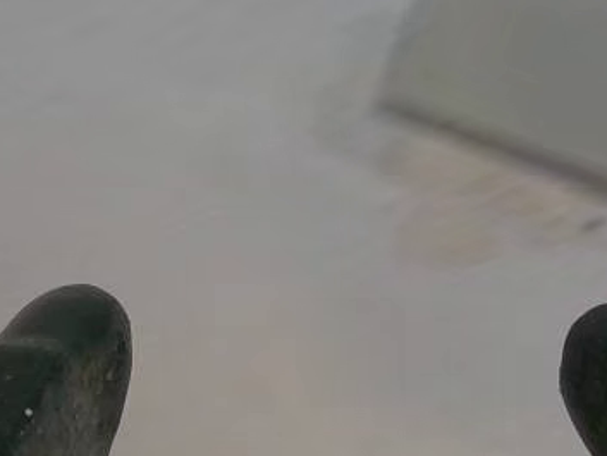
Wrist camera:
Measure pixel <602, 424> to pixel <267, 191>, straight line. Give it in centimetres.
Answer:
18.4 cm
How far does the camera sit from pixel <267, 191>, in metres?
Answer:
0.263 m
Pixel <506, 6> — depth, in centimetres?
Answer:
22.6 cm
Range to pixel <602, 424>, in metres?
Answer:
0.091 m
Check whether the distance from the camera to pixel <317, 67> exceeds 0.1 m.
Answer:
yes
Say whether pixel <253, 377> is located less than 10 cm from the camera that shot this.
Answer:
no
